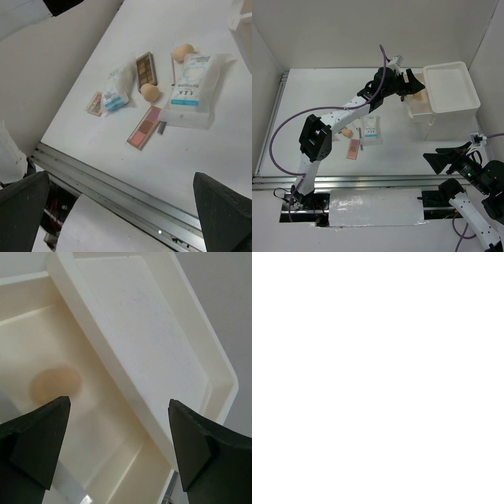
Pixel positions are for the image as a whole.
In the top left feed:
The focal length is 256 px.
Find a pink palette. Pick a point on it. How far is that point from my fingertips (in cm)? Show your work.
Where the fingertips would meet: at (119, 178), depth ≈ 14.9 cm
Pink palette: at (144, 126), depth ≈ 58.7 cm
Ahead = object depth − fingertip depth = 58.7 − 14.9 = 43.8 cm
Right of the fingertips ≈ 4.0 cm
Down from the fingertips ≈ -6.2 cm
Total distance = √(ahead² + right² + down²) = √(43.8² + 4.0² + (-6.2)²) = 44.4 cm
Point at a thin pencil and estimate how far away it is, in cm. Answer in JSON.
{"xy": [173, 72], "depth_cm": 61.5}
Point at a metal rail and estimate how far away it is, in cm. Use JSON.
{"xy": [130, 199], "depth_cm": 53.1}
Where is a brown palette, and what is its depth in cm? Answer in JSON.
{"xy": [146, 68], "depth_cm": 68.1}
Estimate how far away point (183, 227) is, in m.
0.434
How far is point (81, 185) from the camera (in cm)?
64.3
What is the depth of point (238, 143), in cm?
43.7
